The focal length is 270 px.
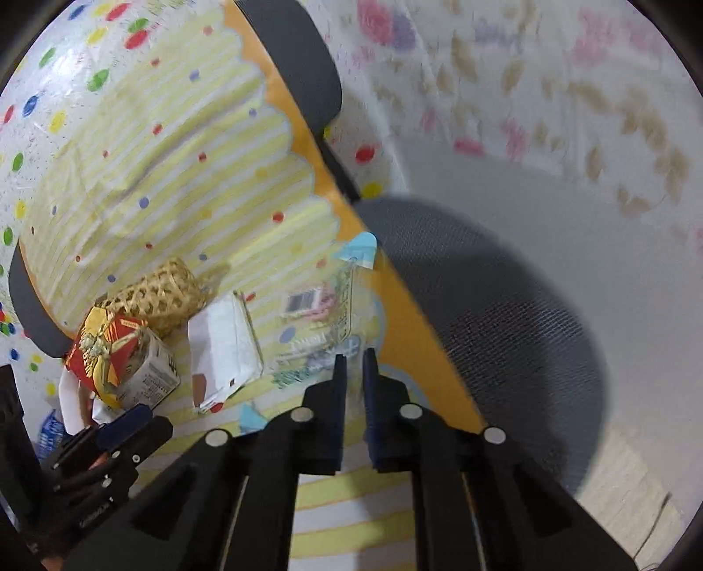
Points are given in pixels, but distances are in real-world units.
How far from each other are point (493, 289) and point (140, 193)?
1.258ft

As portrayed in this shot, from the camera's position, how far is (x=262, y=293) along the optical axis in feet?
0.818

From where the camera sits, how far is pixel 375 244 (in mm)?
212

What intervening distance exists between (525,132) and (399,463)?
0.388 metres

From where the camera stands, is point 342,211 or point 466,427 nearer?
point 466,427

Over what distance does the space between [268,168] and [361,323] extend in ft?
0.756

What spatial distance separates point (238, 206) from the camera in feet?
1.010

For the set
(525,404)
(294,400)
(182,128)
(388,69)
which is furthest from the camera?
(388,69)

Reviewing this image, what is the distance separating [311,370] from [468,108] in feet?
1.358

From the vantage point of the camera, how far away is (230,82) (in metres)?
0.209

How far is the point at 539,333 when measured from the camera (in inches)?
4.30

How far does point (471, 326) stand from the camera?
5.10 inches

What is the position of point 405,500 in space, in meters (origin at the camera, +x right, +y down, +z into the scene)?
(0.023, 0.086, 0.089)

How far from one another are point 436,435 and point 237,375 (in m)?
0.151

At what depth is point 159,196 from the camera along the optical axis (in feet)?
0.851

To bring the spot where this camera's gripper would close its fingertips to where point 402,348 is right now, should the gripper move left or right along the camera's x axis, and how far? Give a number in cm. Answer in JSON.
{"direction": "right", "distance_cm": 2.6}

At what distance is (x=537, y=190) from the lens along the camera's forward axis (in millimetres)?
301

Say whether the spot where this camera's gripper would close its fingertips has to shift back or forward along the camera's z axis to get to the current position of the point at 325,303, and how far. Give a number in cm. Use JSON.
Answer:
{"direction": "forward", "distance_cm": 6.6}

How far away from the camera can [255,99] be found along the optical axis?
227 mm

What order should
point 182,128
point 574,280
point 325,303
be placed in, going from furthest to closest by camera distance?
1. point 574,280
2. point 182,128
3. point 325,303

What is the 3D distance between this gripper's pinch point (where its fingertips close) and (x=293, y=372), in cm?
5.3

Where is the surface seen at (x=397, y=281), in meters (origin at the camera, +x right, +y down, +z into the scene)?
(0.030, -0.010, 0.175)

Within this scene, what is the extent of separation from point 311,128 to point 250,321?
0.721ft

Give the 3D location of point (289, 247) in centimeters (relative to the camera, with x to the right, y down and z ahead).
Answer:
(-6.7, -5.4, 29.0)

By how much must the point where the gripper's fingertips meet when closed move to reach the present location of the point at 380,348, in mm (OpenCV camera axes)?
(15, -8, 17)

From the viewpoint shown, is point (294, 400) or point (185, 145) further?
point (185, 145)

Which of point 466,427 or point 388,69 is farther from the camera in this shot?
point 388,69
